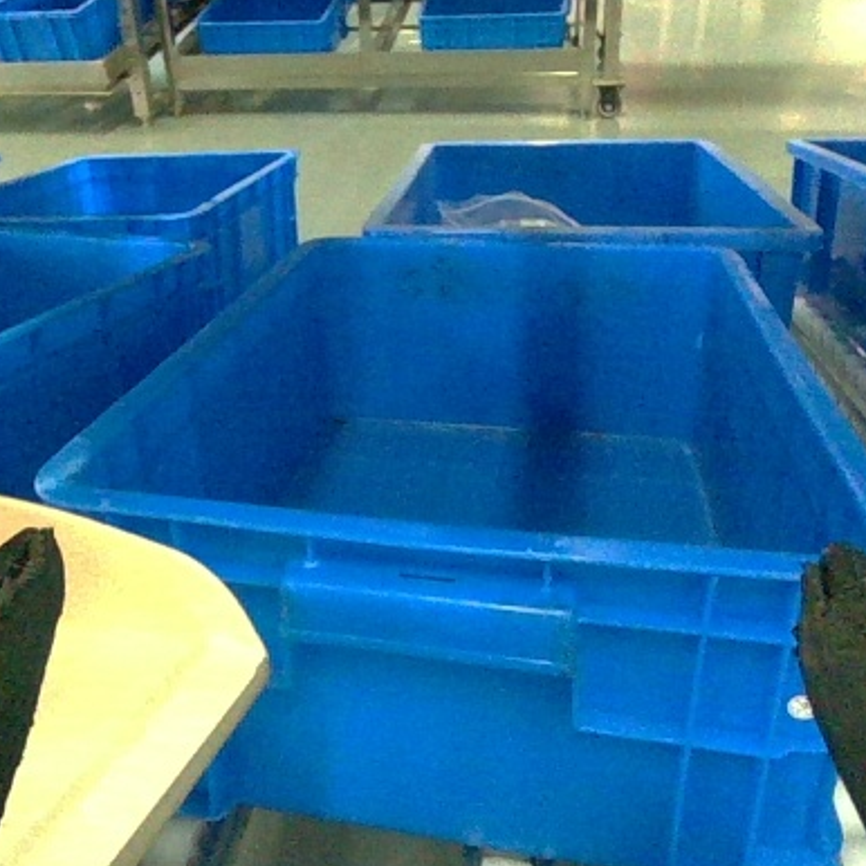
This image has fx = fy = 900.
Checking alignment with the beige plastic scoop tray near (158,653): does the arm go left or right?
Left
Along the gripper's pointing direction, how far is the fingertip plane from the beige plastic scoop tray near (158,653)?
118 mm
